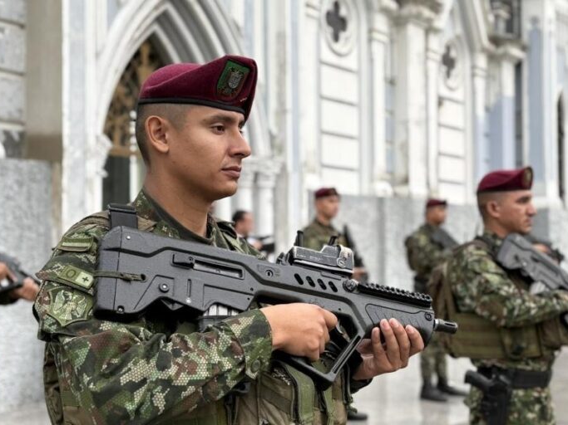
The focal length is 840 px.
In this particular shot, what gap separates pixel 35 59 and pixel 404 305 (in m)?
5.60

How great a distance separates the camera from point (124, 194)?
856cm

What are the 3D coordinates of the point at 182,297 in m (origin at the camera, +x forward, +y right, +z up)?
(1.74, -0.21, -0.17)

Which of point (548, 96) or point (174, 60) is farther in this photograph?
point (548, 96)

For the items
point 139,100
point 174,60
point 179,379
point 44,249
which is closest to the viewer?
point 179,379

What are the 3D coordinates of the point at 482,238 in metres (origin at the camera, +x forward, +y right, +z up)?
(4.11, 0.98, -0.13)

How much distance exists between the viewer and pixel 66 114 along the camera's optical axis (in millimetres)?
6751

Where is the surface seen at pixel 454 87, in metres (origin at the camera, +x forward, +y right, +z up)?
(13.06, 2.66, 1.96)

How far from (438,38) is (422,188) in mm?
2330

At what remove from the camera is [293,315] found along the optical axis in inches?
69.9

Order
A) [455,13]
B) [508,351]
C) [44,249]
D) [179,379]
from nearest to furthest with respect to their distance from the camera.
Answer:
[179,379]
[508,351]
[44,249]
[455,13]

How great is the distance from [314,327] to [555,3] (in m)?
14.6

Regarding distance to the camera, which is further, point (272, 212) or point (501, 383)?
point (272, 212)

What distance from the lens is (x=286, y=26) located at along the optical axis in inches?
354

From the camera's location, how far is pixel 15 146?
23.0ft

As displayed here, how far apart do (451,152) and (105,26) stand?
7.12 meters

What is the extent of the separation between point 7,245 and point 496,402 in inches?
155

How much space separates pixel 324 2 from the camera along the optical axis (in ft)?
34.2

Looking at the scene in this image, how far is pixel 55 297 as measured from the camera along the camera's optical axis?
1.68 meters

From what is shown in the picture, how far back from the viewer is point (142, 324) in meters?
1.74

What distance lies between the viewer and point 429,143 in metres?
11.9

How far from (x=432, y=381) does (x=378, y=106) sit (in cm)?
445

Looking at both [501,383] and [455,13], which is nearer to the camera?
[501,383]
